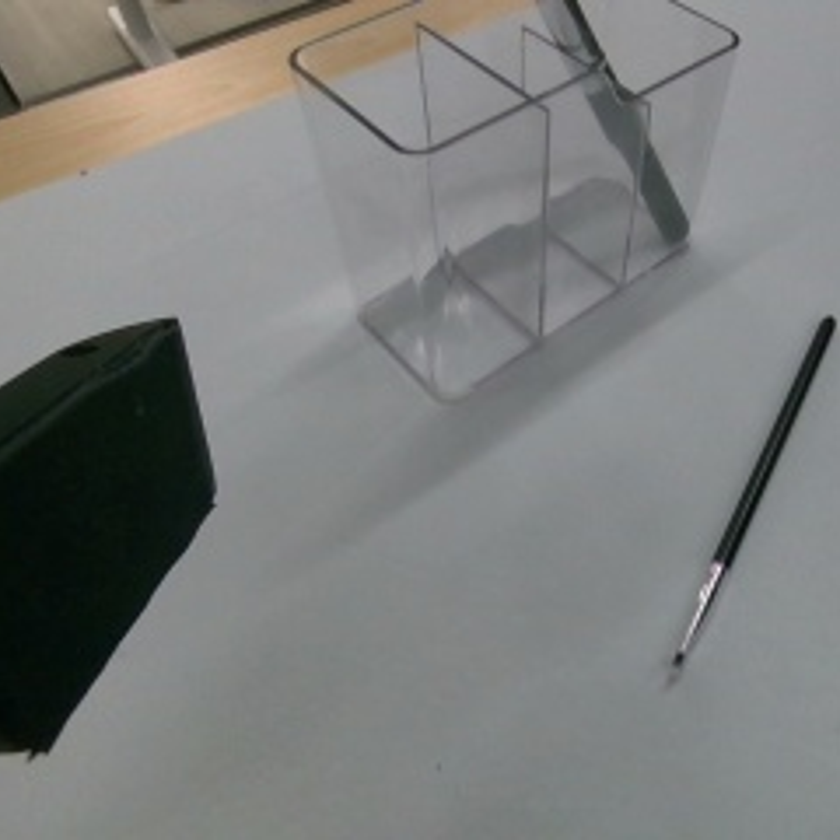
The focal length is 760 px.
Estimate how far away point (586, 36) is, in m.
0.240
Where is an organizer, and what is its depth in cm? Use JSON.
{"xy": [516, 113], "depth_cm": 18.9}
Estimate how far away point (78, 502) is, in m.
0.066
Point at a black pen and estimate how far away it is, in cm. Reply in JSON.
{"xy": [771, 446], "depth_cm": 24.9}
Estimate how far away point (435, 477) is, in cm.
24.5
